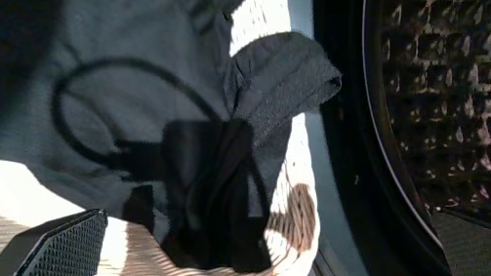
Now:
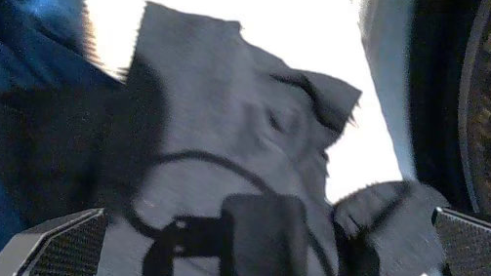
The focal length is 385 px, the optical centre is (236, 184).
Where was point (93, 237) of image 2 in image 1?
on the gripper
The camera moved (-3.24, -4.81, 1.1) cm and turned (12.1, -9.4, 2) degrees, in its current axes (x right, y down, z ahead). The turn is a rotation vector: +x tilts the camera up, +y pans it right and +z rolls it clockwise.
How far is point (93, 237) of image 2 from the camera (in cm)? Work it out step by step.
In image 1: it moves with the camera, so can't triangulate
Depth by eye ~ 9.9 cm
